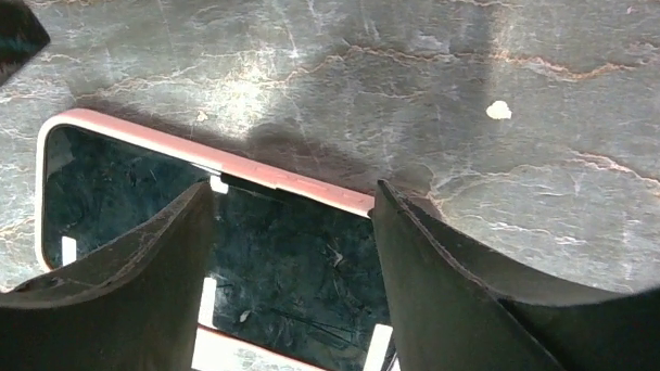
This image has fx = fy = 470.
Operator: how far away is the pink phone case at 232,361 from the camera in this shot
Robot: The distance between the lens and the pink phone case at 232,361 is 207 millimeters.
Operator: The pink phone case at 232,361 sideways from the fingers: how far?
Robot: In the left-right direction, the pink phone case at 232,361 is displaced from the claw by 28 millimeters left.
